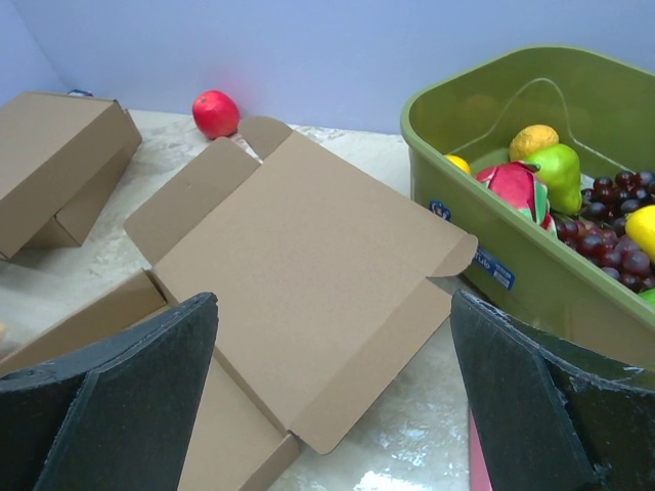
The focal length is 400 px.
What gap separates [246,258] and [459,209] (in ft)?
0.735

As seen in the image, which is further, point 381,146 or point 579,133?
point 381,146

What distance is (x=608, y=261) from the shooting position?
1.220 feet

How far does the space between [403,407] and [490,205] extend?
21.1 centimetres

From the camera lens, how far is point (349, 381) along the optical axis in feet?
1.090

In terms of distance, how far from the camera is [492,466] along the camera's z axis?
0.109 meters

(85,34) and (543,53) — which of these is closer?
(543,53)

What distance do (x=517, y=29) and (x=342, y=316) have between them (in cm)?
42.8

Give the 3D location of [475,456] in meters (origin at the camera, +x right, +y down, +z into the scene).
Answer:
(0.123, 0.181, 0.352)

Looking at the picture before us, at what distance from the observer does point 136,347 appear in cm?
9.1

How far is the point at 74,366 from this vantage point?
0.259 feet

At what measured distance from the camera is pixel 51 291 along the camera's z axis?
52.8 cm

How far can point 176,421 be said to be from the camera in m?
0.111

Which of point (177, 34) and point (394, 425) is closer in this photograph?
point (394, 425)

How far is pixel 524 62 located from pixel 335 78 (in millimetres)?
276

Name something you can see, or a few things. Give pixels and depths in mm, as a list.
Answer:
- red ball (216, 112): 666 mm
- closed brown box (50, 153): 510 mm

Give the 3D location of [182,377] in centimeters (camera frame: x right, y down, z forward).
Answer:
(-4.4, 3.6, 11.6)

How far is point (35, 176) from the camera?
49.3cm
